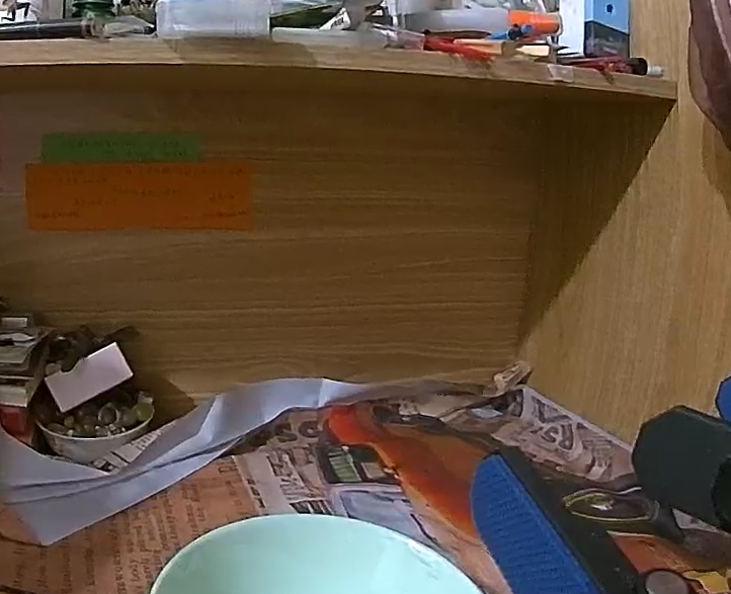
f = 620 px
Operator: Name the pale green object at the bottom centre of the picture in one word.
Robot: Bowl
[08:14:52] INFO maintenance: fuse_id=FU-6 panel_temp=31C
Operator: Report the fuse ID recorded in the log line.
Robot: The fuse ID in the log line is FU-6.
Operator: How far do you reckon the cluttered shelf seen at 176,55 is from the point seen at 103,495?
Robot: 0.336 m.
Operator: When you look at this picture and think about how far things are from the camera, which would you say is nearer, the point seen at 103,495 or the surface at 489,182?
Robot: The point seen at 103,495.
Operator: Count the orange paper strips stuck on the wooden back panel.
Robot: Just one
Operator: Work out how far the cluttered shelf seen at 176,55 is from the camera's viewpoint.
Robot: 0.320 m.
Operator: Work out whether the surface at 402,588 or the surface at 685,117 is the more distant one.
Robot: The surface at 685,117.
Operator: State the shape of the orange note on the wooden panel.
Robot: A wide rectangle
